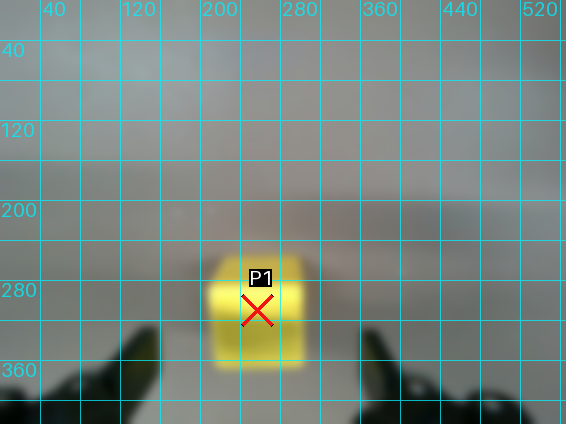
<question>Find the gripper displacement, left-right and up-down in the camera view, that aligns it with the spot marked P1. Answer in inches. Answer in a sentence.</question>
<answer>Shift it 0.1 in to the left and 0.3 in up.</answer>
